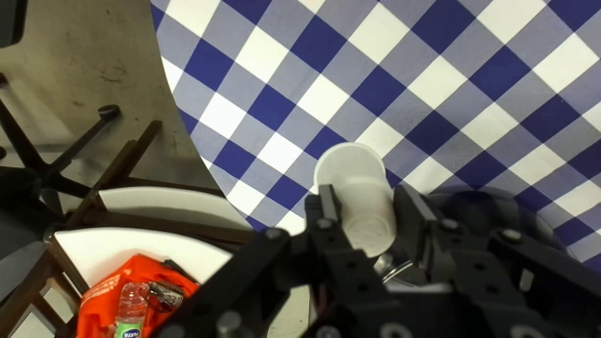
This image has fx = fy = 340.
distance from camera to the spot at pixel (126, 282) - 875 millimeters.
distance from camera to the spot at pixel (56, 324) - 922 millimeters.
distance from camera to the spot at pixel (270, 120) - 406 millimeters.
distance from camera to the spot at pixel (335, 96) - 382 millimeters.
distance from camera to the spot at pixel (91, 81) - 1294 millimeters.
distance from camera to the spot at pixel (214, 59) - 370 millimeters.
